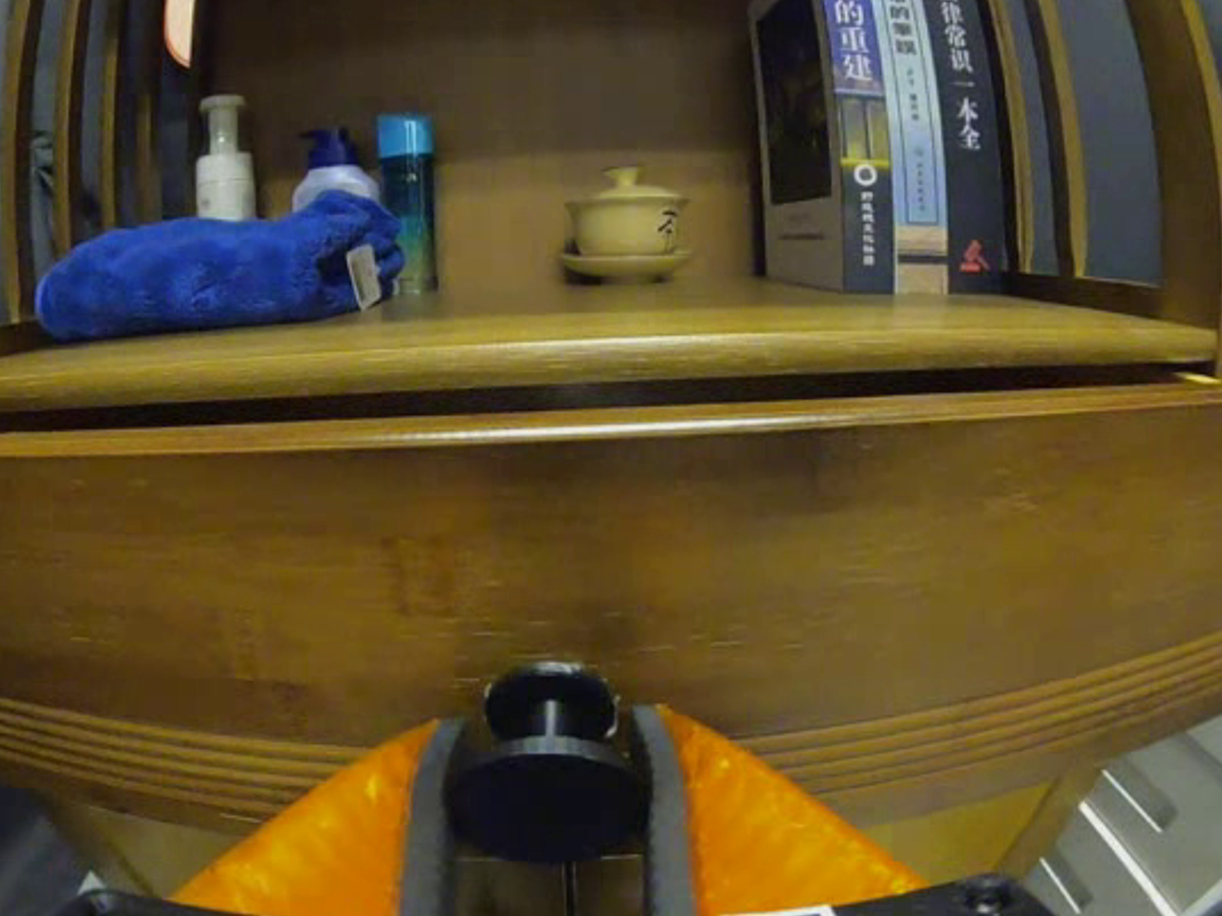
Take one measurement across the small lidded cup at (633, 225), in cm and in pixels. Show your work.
Physical span ≈ 7.5 cm
Endpoints: (568, 228), (680, 223)
Apparent span = √((680 - 568)² + (228 - 223)²) = 112 px
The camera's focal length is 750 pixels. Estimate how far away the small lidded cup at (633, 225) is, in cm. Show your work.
Depth = focal length · physical span / apparent span = 750 · 7.5 / 112 = 50.2 cm
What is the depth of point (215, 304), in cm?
32.7
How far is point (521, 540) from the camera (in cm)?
16.3
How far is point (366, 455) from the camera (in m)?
0.16
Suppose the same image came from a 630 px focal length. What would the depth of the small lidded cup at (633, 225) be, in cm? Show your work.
Depth = focal length · physical span / apparent span = 630 · 7.5 / 112 = 42.2 cm
